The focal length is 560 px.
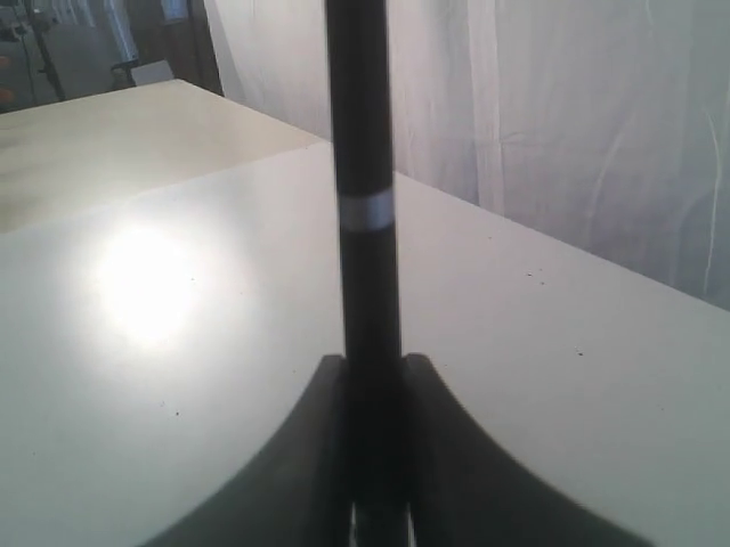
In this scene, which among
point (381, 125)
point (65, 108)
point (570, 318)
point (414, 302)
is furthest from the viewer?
point (65, 108)

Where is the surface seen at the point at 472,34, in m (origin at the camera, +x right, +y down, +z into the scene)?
(0.166, -0.327, 0.861)

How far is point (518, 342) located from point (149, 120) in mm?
1671

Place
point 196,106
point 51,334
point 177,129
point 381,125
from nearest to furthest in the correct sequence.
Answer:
point 381,125 < point 51,334 < point 177,129 < point 196,106

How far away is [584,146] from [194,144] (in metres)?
1.021

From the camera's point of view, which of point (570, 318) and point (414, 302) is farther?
point (414, 302)

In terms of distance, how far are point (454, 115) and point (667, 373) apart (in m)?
0.626

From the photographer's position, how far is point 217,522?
6.5cm

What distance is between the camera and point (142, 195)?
106.2cm

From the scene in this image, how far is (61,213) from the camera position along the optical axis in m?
1.072

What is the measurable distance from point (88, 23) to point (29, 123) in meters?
1.641

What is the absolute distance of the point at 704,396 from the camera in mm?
419

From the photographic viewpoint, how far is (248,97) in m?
2.117

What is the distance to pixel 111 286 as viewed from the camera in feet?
2.377

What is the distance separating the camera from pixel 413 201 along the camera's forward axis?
0.845m

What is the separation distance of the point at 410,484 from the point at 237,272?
62.8cm

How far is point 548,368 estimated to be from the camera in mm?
468

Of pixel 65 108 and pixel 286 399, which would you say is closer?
pixel 286 399

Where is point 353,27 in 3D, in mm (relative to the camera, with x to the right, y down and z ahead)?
(-2, -33, 83)

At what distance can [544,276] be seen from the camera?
0.601 m

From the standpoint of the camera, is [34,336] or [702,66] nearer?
[702,66]

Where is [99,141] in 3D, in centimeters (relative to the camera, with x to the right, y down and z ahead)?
(-76.4, -31.1, 164.1)

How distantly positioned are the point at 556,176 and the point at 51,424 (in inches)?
26.31
